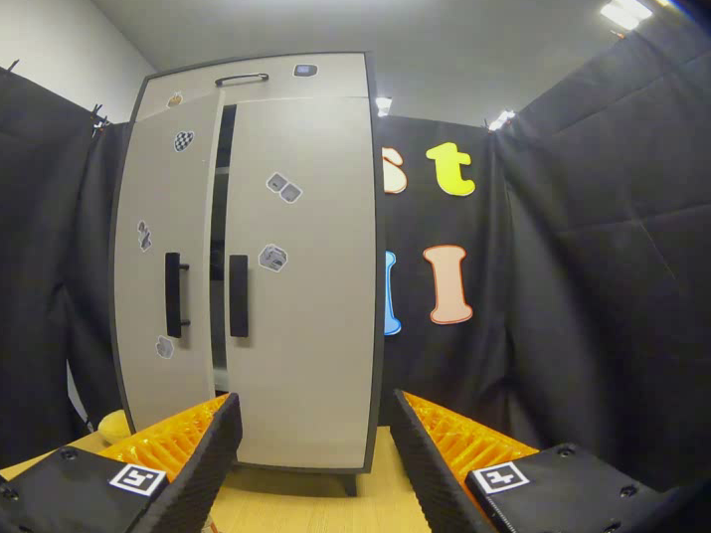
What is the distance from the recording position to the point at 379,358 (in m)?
0.498

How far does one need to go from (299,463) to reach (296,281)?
38.2 centimetres

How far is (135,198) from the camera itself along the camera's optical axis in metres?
0.479

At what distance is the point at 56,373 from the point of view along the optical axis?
0.706 m

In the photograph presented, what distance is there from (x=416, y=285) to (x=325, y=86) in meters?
0.797

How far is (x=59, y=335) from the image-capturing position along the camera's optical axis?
76.0 centimetres

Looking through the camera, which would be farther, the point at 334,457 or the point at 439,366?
the point at 439,366

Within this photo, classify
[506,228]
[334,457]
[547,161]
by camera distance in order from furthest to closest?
[506,228], [547,161], [334,457]

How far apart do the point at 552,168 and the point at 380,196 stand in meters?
0.860

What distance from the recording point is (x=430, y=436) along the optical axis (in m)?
0.107

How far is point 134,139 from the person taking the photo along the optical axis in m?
0.498

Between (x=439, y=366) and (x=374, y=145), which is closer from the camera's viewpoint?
(x=374, y=145)

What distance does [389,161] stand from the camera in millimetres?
1231

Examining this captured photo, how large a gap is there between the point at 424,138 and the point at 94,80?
2.107m

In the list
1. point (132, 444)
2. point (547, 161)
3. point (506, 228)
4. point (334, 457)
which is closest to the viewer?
point (132, 444)

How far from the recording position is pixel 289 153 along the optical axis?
497 millimetres

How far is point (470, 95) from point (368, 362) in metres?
2.520

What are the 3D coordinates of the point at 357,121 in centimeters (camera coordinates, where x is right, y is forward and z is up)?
(1.1, 51.8, 29.3)

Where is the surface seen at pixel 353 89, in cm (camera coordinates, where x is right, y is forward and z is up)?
(0.8, 55.3, 40.3)

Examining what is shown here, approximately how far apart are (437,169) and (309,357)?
1.091 metres

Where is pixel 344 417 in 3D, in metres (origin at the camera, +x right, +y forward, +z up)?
(-0.011, 0.485, -0.289)

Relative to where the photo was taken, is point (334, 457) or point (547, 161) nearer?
point (334, 457)

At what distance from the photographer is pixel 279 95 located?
54.8cm
